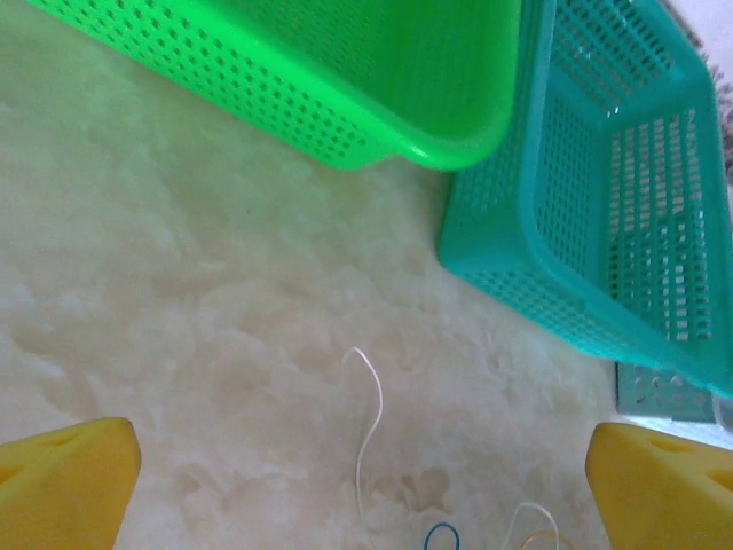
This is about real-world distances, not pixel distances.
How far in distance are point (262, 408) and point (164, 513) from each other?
0.211ft

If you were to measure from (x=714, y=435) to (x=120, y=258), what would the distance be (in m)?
0.49

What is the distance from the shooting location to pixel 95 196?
21.7 centimetres

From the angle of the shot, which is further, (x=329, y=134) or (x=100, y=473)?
(x=329, y=134)

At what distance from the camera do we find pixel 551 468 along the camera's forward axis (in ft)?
1.15

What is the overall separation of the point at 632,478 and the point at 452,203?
0.27 metres

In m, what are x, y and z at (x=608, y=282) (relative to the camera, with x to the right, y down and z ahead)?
(0.238, 0.003, 0.425)

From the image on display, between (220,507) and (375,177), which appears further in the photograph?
(375,177)

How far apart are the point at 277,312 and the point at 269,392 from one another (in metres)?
0.04

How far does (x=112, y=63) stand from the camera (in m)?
0.23

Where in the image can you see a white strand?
(380,401)

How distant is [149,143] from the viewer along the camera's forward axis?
0.24 m

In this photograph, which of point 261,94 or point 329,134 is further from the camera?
point 329,134

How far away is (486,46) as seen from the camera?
0.890 ft

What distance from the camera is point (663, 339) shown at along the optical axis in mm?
276

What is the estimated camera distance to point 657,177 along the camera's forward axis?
43.9 centimetres

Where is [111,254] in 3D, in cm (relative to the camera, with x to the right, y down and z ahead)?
(-11.9, -1.1, 21.5)

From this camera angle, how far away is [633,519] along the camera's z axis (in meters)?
0.08
